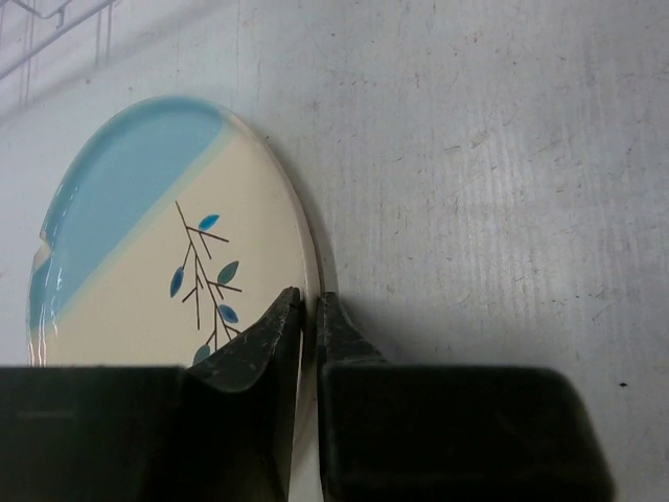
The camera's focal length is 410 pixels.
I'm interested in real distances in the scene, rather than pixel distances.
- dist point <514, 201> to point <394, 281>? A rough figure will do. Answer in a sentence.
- Measured point to point, point <514, 201> and point <394, 281> are 5 centimeters apart.
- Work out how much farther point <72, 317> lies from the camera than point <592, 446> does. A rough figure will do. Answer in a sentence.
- The front-to-back separation from point <592, 446> back to point <72, 317> is 20 centimeters.
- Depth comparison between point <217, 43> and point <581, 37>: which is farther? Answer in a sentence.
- In this photo, of point <217, 43> and point <581, 37>, the more distant one is point <217, 43>.
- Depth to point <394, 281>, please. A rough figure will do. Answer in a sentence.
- Relative to the camera, point <394, 281> sits at a depth of 14 centimeters.
